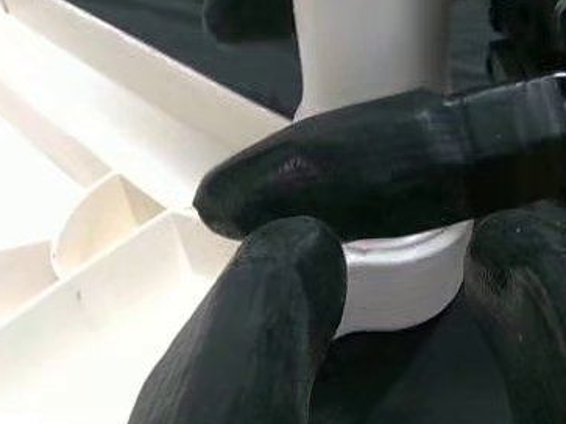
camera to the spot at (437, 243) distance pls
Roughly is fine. 7 inches
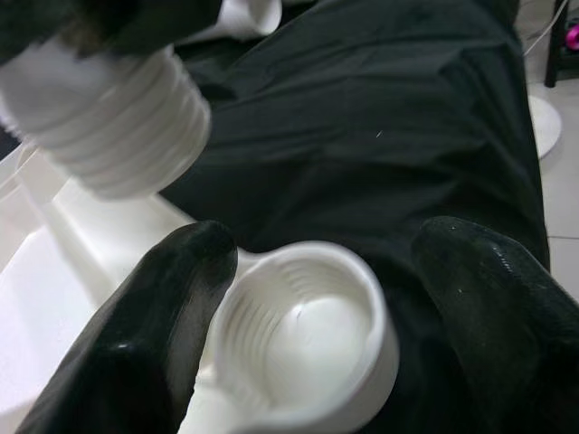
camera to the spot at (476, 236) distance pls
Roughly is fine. 3 inches
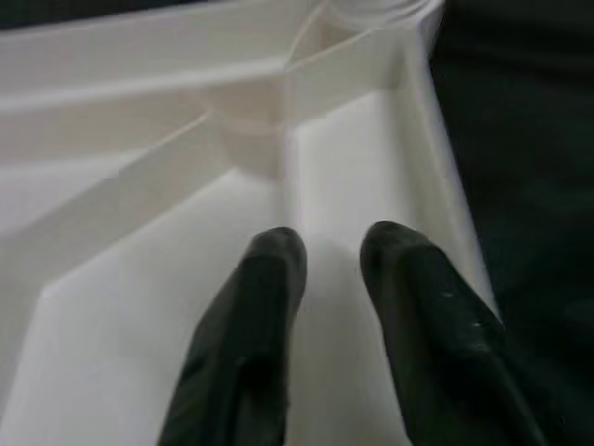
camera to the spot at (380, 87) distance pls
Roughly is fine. 6 inches
